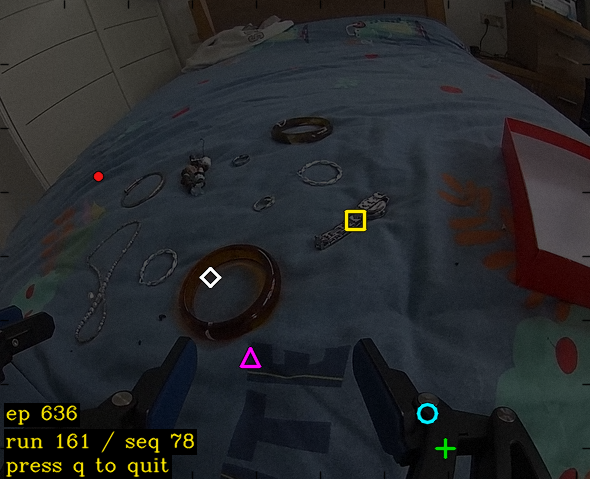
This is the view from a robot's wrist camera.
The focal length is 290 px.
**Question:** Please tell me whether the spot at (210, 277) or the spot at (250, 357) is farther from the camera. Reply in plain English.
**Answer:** That would be the spot at (210, 277).

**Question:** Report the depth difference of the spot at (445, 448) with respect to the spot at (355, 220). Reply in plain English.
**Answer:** Estimated -6.6 in.

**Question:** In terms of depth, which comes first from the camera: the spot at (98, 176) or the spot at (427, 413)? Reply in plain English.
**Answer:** Going with the spot at (427, 413).

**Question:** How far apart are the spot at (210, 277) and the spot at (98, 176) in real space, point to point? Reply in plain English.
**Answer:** About 15.9 in apart.

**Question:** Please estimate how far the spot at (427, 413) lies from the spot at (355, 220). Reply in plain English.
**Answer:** Roughly 6.5 in in a straight line.

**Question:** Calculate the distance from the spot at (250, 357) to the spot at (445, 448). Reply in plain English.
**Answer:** Close to 5.1 in.

